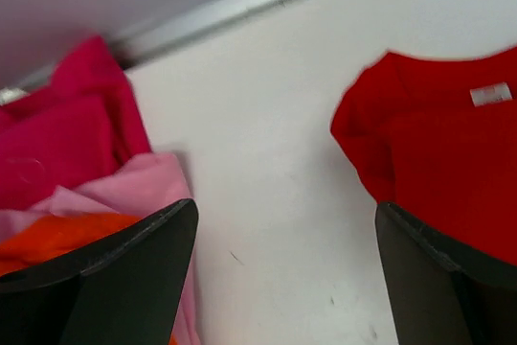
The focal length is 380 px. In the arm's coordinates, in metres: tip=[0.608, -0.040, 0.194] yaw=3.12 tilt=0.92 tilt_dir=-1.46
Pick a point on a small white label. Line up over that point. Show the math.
Small white label: at (496, 93)
Where the gripper would land: (326, 189)
Offset right in the image ≈ 0.129 m
Offset up in the image ≈ 0.074 m
Image right, in the arm's axes = (cos(yaw), sin(yaw)) = (cos(3.12), sin(3.12)) = (-1.000, 0.022)
Image up, in the arm's axes = (-sin(yaw), cos(yaw)) = (-0.022, -1.000)
Move = offset right × image right + offset up × image up = 0.129 × (-1.000, 0.022) + 0.074 × (-0.022, -1.000) = (-0.131, -0.071) m
Target = tip + move = (0.608, -0.040) + (-0.131, -0.071) = (0.477, -0.111) m
Distance to move = √((-0.131)² + (-0.071)²) = 0.149 m
Lined up to begin with (within 0.02 m)? 0.149 ≥ 0.02, so no
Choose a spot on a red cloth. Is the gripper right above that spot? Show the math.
Red cloth: at (508, 176)
Where the gripper would land: (326, 189)
Offset right in the image ≈ 0.135 m
Offset up in the image ≈ 0.011 m
Image right, in the arm's axes = (cos(yaw), sin(yaw)) = (cos(3.12), sin(3.12)) = (-1.000, 0.022)
Image up, in the arm's axes = (-sin(yaw), cos(yaw)) = (-0.022, -1.000)
Move = offset right × image right + offset up × image up = 0.135 × (-1.000, 0.022) + 0.011 × (-0.022, -1.000) = (-0.135, -0.008) m
Target = tip + move = (0.608, -0.040) + (-0.135, -0.008) = (0.473, -0.048) m
Distance to move = √((-0.135)² + (-0.008)²) = 0.135 m
Lined up (within 0.02 m)? 0.135 ≥ 0.02, so no
